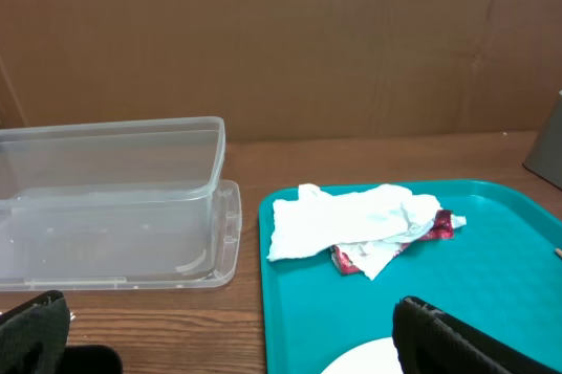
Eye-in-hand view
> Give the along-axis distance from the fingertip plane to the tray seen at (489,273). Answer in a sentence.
Projected onto the approach axis, the distance from the fingertips to the tray seen at (489,273) comes to 0.170 m.
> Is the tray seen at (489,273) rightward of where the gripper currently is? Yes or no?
yes
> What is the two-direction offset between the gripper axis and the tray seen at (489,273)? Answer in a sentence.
Move the gripper 0.232 m to the right and 0.131 m down.
